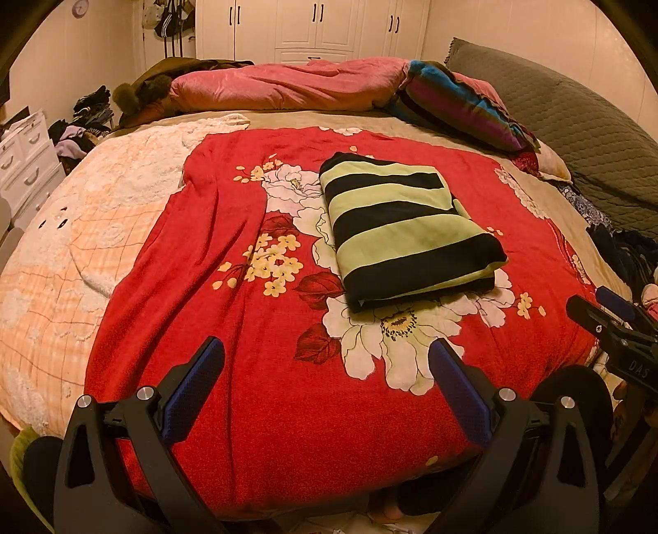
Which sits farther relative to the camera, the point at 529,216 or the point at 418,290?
the point at 529,216

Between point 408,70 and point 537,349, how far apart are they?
2.820 ft

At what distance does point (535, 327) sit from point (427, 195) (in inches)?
9.62

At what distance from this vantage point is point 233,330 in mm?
233

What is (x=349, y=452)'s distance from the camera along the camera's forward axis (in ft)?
0.569

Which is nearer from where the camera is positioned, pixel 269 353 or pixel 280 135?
pixel 269 353

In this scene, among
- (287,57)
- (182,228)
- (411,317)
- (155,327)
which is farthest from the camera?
(287,57)

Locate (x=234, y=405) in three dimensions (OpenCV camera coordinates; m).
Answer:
(-0.082, 0.119, 0.190)

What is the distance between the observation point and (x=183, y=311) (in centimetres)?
23.4

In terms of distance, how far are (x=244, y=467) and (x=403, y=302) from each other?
0.763 ft

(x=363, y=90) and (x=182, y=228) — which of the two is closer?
(x=182, y=228)

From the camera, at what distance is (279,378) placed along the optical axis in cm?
21.2

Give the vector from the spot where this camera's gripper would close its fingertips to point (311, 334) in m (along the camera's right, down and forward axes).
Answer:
(-0.015, 0.029, 0.113)

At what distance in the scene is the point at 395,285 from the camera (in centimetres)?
25.0

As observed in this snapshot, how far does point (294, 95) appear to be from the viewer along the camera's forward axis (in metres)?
0.708

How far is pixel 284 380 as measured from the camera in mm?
211

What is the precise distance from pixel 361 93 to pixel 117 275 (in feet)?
2.908

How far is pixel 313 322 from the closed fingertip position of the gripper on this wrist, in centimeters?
12.5

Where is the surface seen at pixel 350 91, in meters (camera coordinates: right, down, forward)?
(0.083, -0.623, 0.715)

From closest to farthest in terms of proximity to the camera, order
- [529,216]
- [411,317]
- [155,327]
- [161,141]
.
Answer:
1. [155,327]
2. [411,317]
3. [529,216]
4. [161,141]

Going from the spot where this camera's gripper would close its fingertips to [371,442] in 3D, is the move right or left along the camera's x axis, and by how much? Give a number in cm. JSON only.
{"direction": "right", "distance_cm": 3.9}

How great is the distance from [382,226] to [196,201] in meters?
0.287

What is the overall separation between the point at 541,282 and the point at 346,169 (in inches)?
14.77

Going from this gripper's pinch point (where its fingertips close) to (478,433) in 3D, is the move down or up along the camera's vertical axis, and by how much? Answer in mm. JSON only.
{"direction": "down", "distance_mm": 18}

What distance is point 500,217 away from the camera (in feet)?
1.391

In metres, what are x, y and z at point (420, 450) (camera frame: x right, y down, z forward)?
(0.084, 0.162, 0.173)

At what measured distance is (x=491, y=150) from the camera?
74.9 cm
